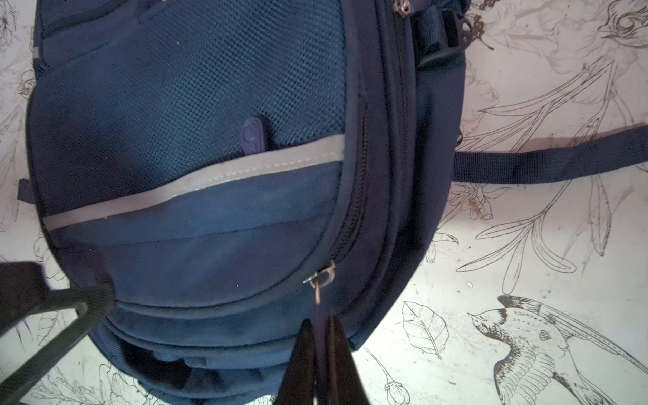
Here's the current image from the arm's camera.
Would you say the point at (262,180) or the point at (119,366) is farther from the camera? The point at (119,366).
What's the z-distance of the point at (331,155) from the camera? 85 mm.
What's the range from the camera to the point at (540,108)? 185 mm.
Estimate how far from the lens the point at (139,144) is. 122 mm.
What is the distance between the camera and the point at (225,248)? 107 mm.
Estimate how far the point at (331,155) lies from the point at (139,144) in the physical scene. 109 mm.
